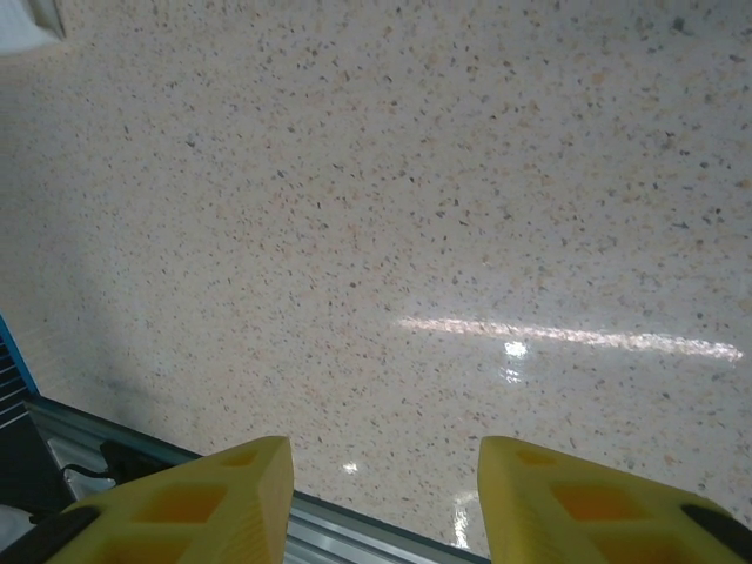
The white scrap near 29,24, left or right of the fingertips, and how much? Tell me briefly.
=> Looks like 235mm to the left.
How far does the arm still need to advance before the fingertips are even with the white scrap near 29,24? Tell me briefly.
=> 282mm or so.
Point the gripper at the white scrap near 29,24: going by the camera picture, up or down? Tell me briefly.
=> Move the hand up.
